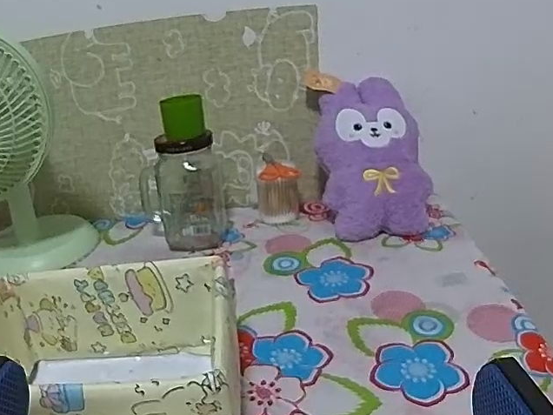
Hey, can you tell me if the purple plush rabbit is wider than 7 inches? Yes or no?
no
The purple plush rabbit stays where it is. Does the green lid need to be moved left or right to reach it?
right
